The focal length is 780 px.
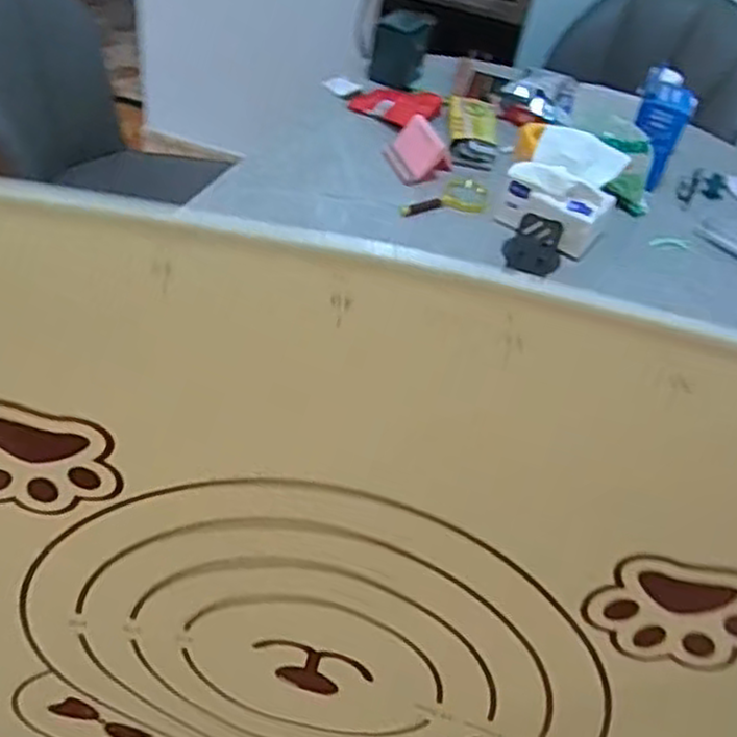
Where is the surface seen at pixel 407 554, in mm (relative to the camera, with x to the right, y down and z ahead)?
(16, 75, 315)

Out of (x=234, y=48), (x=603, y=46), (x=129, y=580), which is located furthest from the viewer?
(x=234, y=48)

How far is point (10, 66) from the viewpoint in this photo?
1.38 m

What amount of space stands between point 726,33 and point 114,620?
69.68 inches

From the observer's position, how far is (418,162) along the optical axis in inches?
47.18

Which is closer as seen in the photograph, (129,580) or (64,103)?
(129,580)

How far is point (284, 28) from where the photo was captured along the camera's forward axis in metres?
2.42

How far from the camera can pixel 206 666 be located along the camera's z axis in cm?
38.7

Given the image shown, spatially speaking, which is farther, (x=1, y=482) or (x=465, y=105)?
(x=465, y=105)

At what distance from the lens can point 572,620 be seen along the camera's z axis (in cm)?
30.4

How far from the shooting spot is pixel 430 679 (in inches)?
14.22

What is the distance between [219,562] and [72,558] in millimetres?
63

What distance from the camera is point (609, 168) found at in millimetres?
1102

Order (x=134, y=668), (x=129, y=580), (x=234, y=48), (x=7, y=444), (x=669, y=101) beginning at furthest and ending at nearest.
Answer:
(x=234, y=48), (x=669, y=101), (x=134, y=668), (x=129, y=580), (x=7, y=444)

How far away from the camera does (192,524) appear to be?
31.1cm

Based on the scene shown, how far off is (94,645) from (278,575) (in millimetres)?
114

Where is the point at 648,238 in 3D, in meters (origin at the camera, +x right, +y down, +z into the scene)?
(0.443, -0.206, 1.234)

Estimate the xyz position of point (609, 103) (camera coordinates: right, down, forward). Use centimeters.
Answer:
(38.1, -41.9, 123.8)

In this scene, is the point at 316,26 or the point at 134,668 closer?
the point at 134,668

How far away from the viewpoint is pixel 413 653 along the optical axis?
0.35m

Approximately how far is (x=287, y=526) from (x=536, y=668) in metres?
0.12

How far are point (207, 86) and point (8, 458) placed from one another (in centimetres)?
236.1

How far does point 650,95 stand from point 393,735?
1.13m
